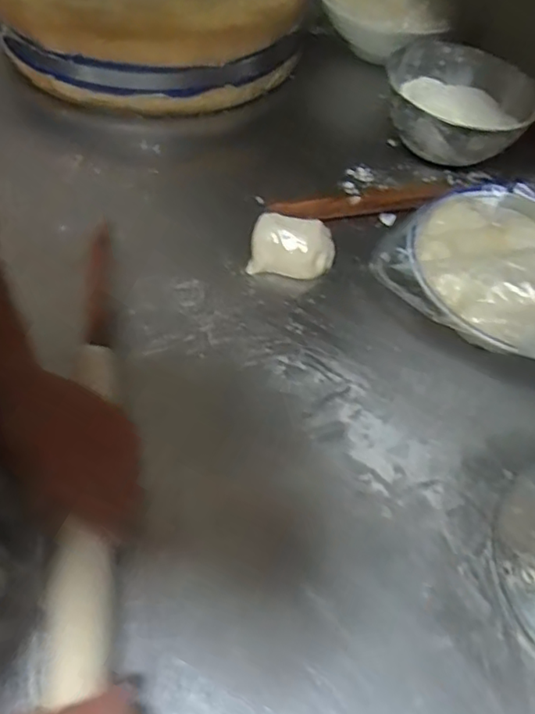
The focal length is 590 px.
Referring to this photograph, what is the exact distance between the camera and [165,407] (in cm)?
52.7

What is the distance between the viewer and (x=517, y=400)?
582mm

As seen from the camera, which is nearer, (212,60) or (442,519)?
(442,519)

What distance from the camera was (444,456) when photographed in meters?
0.55

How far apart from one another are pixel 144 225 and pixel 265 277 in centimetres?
15.6

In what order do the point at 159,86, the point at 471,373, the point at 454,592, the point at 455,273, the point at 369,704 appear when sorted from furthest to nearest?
the point at 159,86, the point at 471,373, the point at 455,273, the point at 454,592, the point at 369,704

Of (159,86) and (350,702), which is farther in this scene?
(159,86)

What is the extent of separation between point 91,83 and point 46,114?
0.343 feet

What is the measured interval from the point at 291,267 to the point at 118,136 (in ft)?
1.12

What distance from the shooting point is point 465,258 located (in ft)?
1.79

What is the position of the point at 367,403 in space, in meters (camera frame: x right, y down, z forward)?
(0.095, 0.043, 0.569)

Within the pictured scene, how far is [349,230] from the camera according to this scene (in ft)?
2.32

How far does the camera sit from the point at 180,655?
43.6 cm

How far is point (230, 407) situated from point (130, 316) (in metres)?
0.14

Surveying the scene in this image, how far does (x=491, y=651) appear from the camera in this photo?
1.505ft

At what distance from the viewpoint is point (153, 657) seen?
0.43 m

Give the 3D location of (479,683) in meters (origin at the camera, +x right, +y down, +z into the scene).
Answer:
(0.152, 0.233, 0.445)

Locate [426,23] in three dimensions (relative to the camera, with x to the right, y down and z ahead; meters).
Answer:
(0.264, -0.552, 0.934)

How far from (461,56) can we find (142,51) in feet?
1.47

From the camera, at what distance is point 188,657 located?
43.6 cm

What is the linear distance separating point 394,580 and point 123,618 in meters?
0.21

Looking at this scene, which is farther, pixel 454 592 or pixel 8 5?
pixel 8 5

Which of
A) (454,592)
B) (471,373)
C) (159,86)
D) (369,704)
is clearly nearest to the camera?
(369,704)
